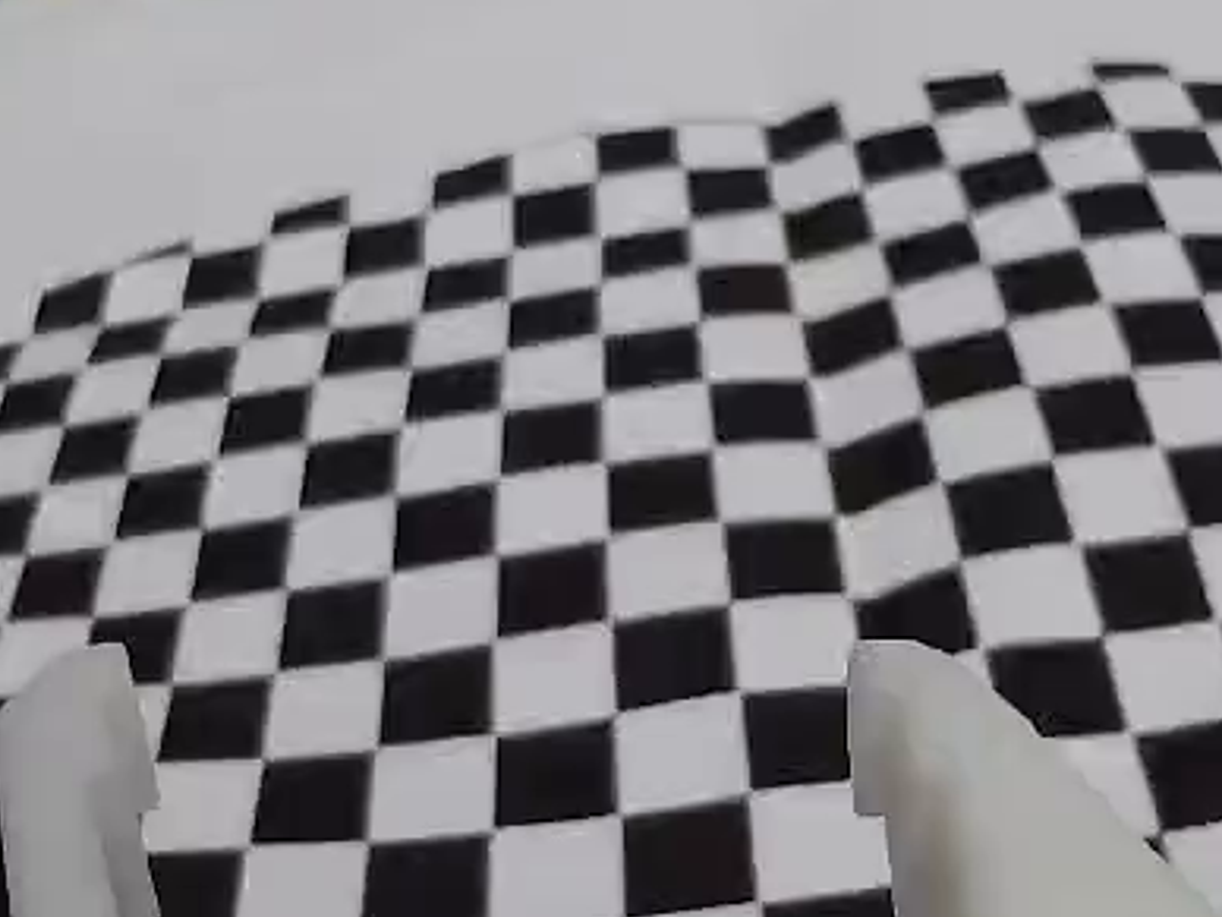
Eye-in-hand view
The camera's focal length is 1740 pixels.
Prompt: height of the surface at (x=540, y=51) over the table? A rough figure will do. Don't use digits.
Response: zero millimetres

